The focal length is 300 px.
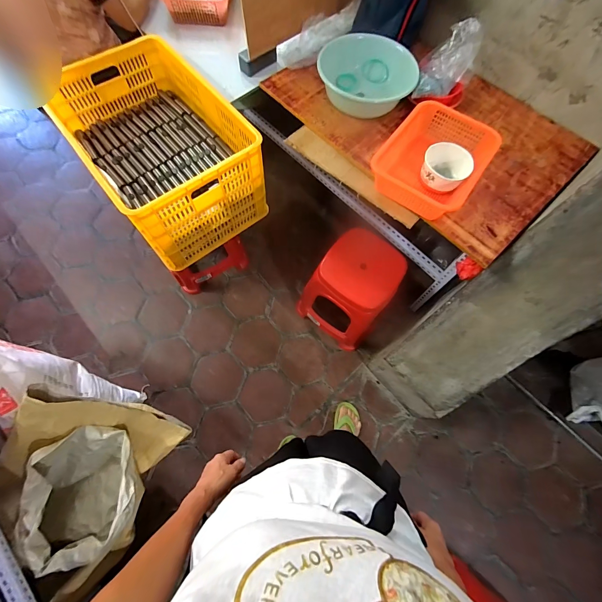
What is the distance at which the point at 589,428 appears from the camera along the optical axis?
1.219 metres

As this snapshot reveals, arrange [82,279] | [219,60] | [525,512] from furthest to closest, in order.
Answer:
[82,279]
[525,512]
[219,60]

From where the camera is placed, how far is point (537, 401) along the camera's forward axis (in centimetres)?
127.0

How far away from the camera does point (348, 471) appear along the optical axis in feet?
1.485

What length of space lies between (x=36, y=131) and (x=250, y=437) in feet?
6.678

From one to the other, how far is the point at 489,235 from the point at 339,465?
70.3cm

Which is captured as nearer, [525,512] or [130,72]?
[130,72]

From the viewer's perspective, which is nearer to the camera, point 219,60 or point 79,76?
point 79,76

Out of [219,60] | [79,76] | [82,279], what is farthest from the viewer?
[82,279]

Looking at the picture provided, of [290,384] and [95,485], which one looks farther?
[290,384]

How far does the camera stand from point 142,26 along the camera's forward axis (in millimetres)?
1002

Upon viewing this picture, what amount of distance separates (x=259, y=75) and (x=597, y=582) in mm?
2085

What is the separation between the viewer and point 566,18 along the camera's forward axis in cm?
81.1

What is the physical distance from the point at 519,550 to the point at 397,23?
183.3cm

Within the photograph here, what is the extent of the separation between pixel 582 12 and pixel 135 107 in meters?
1.339

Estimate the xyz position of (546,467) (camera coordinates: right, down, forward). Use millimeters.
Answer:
(1004, 680, 1210)

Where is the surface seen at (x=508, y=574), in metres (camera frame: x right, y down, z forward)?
(0.745, 0.984, 1.064)

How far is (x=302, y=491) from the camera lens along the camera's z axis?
395 mm

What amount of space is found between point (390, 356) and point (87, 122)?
4.232 ft

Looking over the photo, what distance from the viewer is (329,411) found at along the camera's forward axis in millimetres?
1255

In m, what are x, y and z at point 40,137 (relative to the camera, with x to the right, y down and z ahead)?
(-1.475, -0.929, 1.676)

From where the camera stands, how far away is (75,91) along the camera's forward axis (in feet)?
2.991

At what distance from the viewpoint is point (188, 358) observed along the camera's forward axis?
1.321 metres
